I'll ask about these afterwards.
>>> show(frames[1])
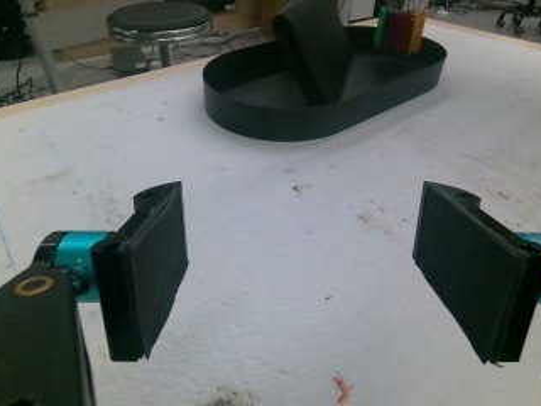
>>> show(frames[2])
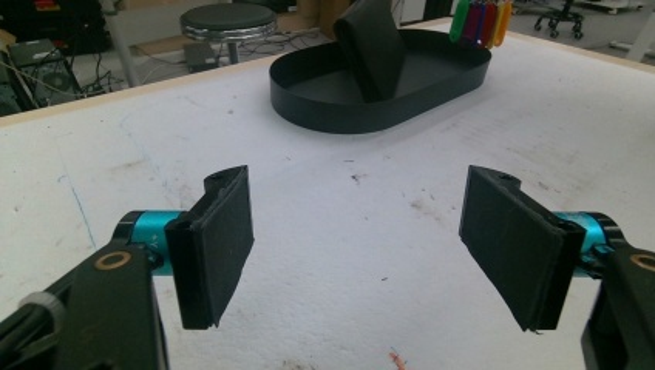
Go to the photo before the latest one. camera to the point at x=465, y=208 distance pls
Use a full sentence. The estimated depth of the point at x=465, y=208 from the camera is 8.8 centimeters.
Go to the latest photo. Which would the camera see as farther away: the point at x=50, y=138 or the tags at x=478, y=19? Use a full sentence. Seen from the camera, of the point at x=50, y=138 and the tags at x=478, y=19 the further one is the tags at x=478, y=19.
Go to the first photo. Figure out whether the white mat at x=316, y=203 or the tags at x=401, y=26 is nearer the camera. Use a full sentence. Of the tags at x=401, y=26 and the white mat at x=316, y=203, the one in front from the camera's view is the white mat.
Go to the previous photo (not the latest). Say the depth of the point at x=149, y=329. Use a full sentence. The camera's distance to the point at x=149, y=329 comes out to 8.0 centimeters.
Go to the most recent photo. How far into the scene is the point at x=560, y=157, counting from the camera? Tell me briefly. The depth of the point at x=560, y=157 is 28.9 centimeters.
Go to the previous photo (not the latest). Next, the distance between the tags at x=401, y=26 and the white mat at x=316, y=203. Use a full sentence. The distance from the tags at x=401, y=26 to the white mat at x=316, y=203 is 32.2 centimeters.
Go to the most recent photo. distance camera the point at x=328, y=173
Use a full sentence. The z-distance from the camera to the point at x=328, y=173 is 26.2 centimeters.
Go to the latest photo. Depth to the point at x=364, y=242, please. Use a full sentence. The point at x=364, y=242 appears at a camera distance of 20.9 centimeters.
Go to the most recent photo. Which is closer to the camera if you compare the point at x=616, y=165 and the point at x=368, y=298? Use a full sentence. Comparing the point at x=616, y=165 with the point at x=368, y=298, the nearer to the camera is the point at x=368, y=298.
